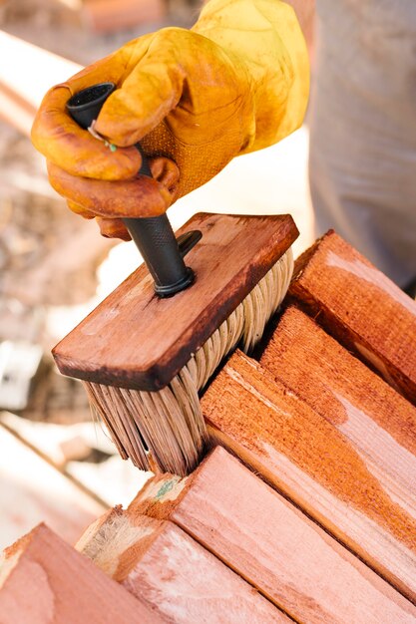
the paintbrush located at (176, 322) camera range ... 0.602 meters.
